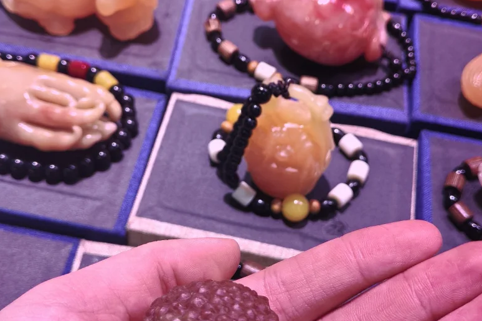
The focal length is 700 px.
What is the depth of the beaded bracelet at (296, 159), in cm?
30.1
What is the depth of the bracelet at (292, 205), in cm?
30.1
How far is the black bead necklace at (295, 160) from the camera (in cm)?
30.1
